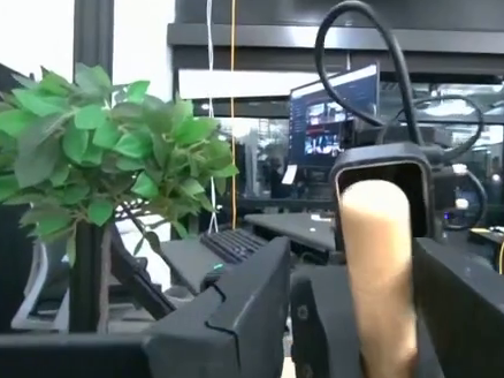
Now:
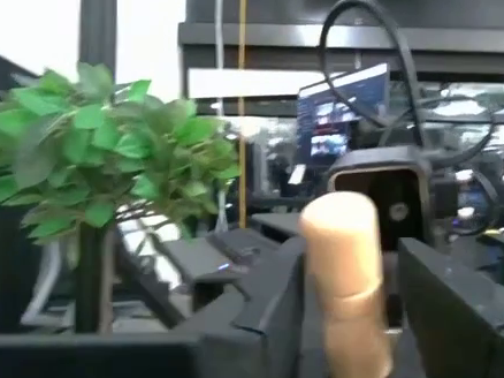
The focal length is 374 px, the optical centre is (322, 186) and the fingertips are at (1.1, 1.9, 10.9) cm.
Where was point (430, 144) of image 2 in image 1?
[425, 142]
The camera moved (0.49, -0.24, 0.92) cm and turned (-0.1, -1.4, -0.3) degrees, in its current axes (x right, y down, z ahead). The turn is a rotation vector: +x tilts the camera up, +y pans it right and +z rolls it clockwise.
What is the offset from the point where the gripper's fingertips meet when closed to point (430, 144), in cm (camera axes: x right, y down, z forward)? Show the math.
Match in image 1: (425, 142)
Lens distortion: small
Without the rotation = (425, 142) rotated by (0.1, 1.4, 0.3) degrees = (435, 142)
Parallax in x = 435 - 430 = 5 px, too small to triangulate
Estimated depth ~ 18.3 cm
Right of the camera = (x - centre x) * depth / focal length = (430 - 322) * 18.3 / 374 = 5.3 cm
Down from the camera = (y - centre y) * depth / focal length = (144 - 186) * 18.3 / 374 = -2.1 cm
Offset = (right, down, depth) - fingertips = (5.3, -2.1, 18.3) - (1.1, 1.9, 10.9) = (4.2, -4.0, 7.4) cm
Between the fingers? no
